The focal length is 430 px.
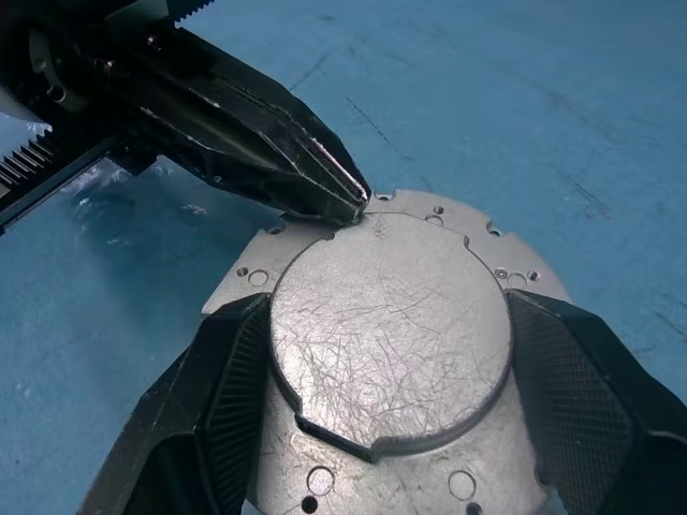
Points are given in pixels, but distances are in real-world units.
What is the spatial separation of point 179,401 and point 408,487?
44mm

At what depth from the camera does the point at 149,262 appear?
17.9cm

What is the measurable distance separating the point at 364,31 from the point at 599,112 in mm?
160

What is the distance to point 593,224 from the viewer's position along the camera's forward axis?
0.602ft

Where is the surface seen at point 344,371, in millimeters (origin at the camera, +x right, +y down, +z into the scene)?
(1, 23, 87)

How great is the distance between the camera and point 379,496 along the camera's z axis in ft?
0.247

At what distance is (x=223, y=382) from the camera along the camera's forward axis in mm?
68

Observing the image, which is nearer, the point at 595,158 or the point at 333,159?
the point at 333,159

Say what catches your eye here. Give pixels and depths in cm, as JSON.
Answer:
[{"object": "lid", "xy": [386, 342], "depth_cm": 9.0}]

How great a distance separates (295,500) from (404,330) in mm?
39

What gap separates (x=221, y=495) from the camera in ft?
0.219

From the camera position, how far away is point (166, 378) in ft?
0.225

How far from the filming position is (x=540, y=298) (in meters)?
0.090

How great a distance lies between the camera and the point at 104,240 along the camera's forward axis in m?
0.187

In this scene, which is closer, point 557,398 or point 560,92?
point 557,398

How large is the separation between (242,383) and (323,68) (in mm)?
240

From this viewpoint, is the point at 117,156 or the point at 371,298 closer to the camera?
the point at 371,298

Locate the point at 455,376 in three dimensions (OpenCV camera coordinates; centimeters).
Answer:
(2.4, 2.4, 8.6)
